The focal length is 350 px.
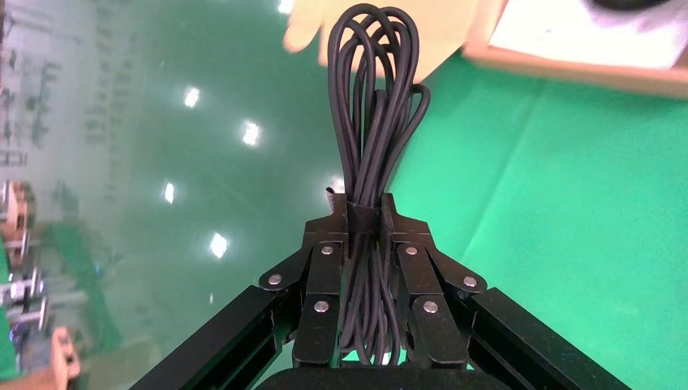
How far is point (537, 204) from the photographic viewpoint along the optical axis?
31.0cm

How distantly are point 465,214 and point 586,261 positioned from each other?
0.363 ft

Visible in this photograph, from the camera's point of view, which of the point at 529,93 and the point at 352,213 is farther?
the point at 529,93

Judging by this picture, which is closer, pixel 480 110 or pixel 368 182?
pixel 368 182

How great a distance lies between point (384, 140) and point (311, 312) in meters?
0.09

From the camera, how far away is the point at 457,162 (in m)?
0.34

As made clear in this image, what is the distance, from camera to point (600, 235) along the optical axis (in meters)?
0.30

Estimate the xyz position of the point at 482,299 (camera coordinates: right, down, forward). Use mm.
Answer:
(40, 29, 102)

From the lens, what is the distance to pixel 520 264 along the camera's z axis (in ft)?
1.05

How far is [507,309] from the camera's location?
0.10 metres

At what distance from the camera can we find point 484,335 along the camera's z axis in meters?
0.10

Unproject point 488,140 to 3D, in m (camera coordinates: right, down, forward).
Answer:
(0.130, -0.054, 0.320)

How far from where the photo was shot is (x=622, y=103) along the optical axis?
288 millimetres

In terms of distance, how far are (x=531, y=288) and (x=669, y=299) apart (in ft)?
0.33

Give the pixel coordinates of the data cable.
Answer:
(375, 97)

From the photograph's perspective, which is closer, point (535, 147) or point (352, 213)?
point (352, 213)

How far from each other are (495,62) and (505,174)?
0.10 meters

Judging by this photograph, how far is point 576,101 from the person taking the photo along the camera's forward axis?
0.969ft
